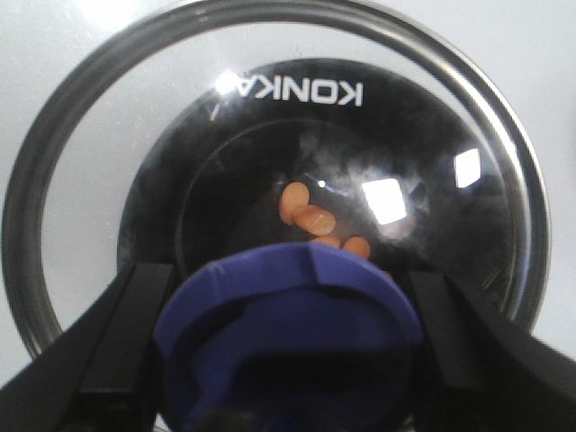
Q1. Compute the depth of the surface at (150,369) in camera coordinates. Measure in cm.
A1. 8.1 cm.

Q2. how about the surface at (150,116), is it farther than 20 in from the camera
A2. No.

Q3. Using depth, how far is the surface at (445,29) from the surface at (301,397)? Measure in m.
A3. 0.263 m.

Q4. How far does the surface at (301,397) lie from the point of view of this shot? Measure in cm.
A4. 8.9 cm.

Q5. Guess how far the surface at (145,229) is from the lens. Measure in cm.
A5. 23.1 cm.

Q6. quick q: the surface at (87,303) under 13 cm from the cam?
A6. No.

